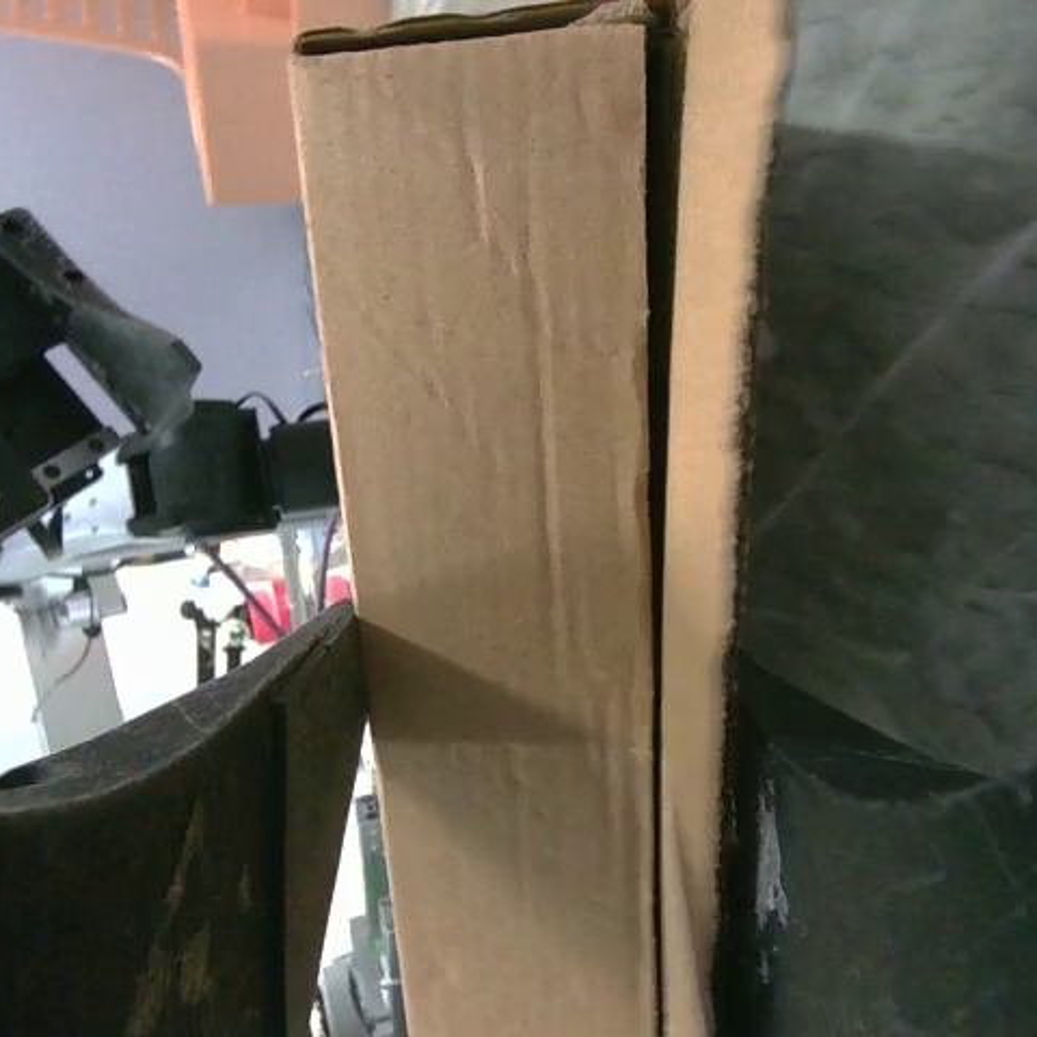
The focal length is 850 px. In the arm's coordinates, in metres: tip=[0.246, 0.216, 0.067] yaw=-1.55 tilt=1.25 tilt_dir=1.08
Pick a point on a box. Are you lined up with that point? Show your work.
Box: pixel (491, 163)
Where the gripper would land, going straight down: (801, 559)
Gap right in the image ≈ 0.015 m (measured parallel to the ground, though from here the point appears left of the landing spot)
Gap up in the image ≈ 0.073 m
Image right, in the arm's axes = (cos(yaw), sin(yaw)) = (cos(-1.55), sin(-1.55)) = (0.021, -1.000)
Image up, in the arm's axes = (-sin(yaw), cos(yaw)) = (1.000, 0.021)
Move = gap right · image right + gap up · image up = 0.015 · (0.021, -1.000) + 0.073 · (1.000, 0.021) = (0.073, -0.013) m
Goal = tip + move = (0.246, 0.216) + (0.073, -0.013) = (0.319, 0.203) m
Length of the move = √(0.073² + (-0.013)²) = 0.074 m
Lined up (within 0.02 m)? 0.074 ≥ 0.02, so no
